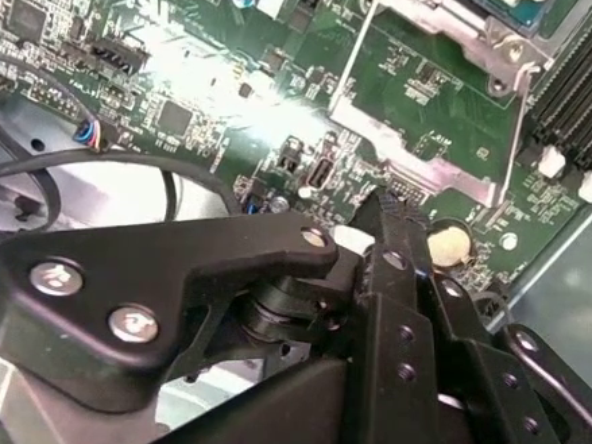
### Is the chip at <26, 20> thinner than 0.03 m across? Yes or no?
Yes

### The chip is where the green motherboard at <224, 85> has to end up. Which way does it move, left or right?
left

